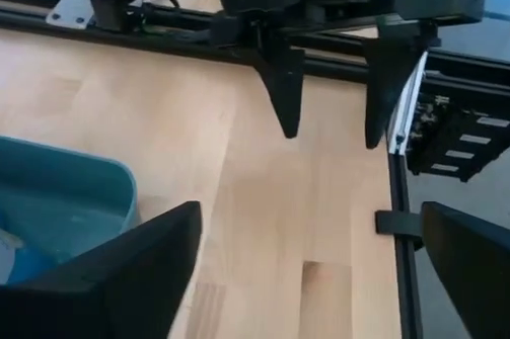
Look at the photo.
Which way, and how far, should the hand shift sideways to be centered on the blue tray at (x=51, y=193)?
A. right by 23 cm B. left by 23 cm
B
